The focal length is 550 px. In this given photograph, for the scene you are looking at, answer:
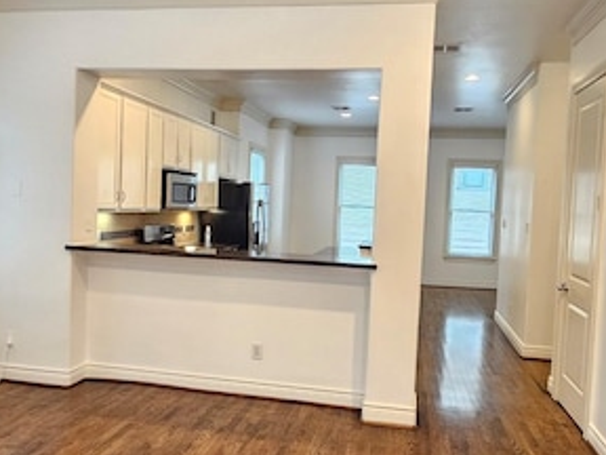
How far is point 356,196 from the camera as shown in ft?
32.3

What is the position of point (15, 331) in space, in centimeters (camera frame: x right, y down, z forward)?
(-207, 75, 401)

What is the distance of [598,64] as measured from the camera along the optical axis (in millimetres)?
3407

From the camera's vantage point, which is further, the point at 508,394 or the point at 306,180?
the point at 306,180

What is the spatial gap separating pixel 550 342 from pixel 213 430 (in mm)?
3413

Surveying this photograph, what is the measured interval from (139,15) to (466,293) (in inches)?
263

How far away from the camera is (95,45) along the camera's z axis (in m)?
3.76

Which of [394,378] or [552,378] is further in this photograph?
[552,378]

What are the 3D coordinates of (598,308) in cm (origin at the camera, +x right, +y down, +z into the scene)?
(177, 48, 324)

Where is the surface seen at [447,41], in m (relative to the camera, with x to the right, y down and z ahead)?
(1.21, -1.55, 4.51)

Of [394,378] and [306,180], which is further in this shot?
[306,180]

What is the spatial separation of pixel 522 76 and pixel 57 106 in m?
4.43

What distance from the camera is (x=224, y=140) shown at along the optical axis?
6948 millimetres

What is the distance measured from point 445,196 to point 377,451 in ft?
22.1

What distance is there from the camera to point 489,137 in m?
9.11

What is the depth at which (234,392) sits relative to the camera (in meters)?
3.89

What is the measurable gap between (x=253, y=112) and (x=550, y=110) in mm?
4226

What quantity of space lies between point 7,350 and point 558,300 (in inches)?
160

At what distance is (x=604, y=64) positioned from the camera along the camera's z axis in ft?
10.8

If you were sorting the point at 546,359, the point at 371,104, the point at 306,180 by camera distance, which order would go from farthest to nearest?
the point at 306,180 > the point at 371,104 > the point at 546,359

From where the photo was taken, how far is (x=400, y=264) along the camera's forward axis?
3405 millimetres

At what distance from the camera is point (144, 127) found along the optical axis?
4.96 meters

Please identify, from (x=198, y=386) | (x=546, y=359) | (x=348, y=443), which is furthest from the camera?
(x=546, y=359)
